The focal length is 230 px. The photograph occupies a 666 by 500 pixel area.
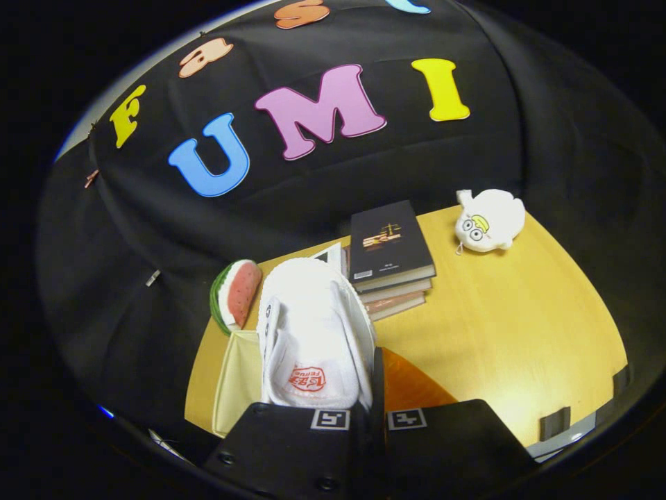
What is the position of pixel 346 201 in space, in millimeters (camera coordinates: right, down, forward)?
(44, -196, 790)

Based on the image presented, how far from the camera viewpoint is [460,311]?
391 mm

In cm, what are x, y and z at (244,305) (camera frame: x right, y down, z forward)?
(-28.8, 19.5, 67.2)

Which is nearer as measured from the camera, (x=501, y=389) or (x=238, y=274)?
(x=501, y=389)

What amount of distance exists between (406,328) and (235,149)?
0.790m

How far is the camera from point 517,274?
14.47 inches

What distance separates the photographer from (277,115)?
0.589 m

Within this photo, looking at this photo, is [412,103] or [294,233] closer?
[412,103]

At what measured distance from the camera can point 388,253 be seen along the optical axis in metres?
0.445

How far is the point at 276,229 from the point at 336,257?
379 millimetres

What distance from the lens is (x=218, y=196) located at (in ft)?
2.506

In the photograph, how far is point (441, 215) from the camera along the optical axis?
652 millimetres

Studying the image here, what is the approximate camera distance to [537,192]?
63.9 centimetres

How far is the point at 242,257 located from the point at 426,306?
0.775m

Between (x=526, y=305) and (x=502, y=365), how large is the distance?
0.146 meters

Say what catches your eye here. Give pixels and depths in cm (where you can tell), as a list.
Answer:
- yellow wooden table [515, 326]: 29.4 cm
- watermelon-slice toy [236, 292]: 65.8 cm
- storage box [232, 378]: 33.1 cm
- white plush toy [489, 221]: 41.9 cm
- white shoe [314, 326]

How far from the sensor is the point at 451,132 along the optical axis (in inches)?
23.81

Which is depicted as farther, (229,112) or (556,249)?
(229,112)
